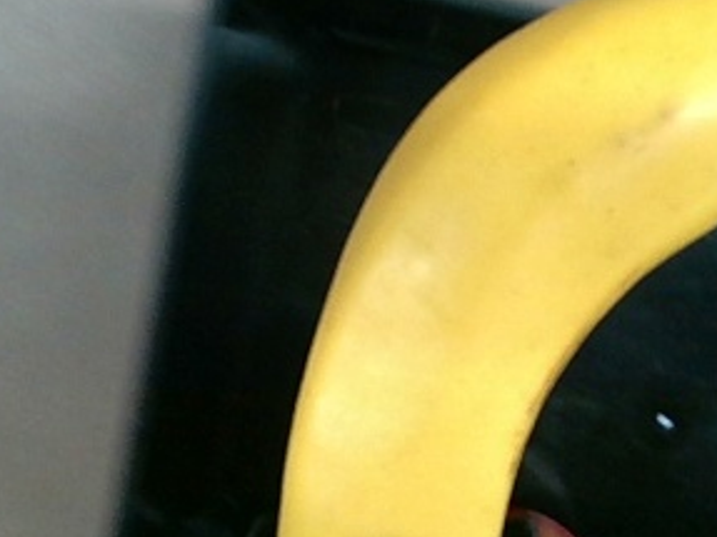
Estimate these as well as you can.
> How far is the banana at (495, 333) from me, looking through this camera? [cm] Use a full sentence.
Looking through the camera, the banana at (495, 333) is about 12.6 cm away.
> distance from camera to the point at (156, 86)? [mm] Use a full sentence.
Seen from the camera, the point at (156, 86) lies at a depth of 331 mm.
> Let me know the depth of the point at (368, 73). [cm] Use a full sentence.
In camera coordinates, the point at (368, 73) has a depth of 32.2 cm.
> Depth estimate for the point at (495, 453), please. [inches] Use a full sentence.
The z-distance from the camera to the point at (495, 453) is 5.2 in.
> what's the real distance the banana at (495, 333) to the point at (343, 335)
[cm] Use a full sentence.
Measured in 3D, the distance from the banana at (495, 333) to the point at (343, 335) is 2.0 cm.
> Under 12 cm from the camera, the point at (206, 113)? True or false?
False
